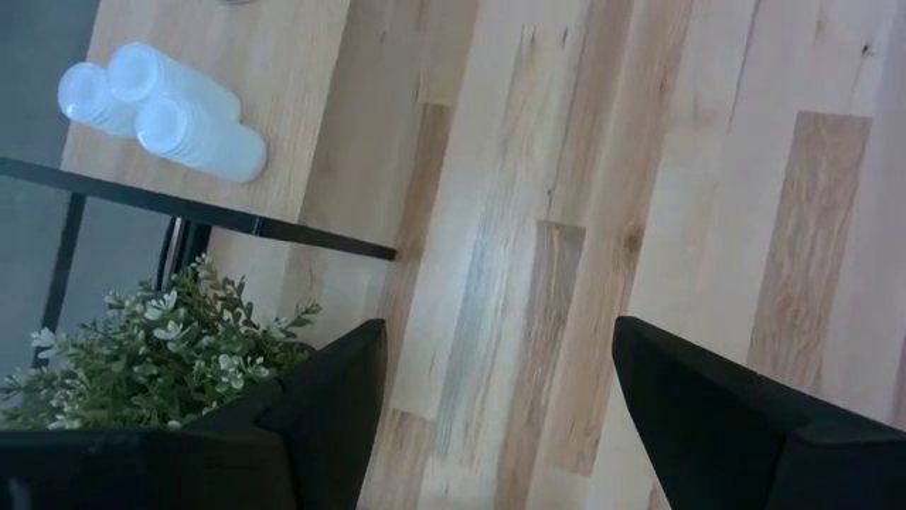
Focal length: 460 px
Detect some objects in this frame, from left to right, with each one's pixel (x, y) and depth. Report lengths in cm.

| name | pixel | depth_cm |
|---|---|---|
| white plastic bottle | [85, 97] | 23.1 |
| white plastic bottle | [139, 72] | 22.6 |
| white plastic bottle | [176, 129] | 21.9 |
| green potted plant | [183, 353] | 25.2 |

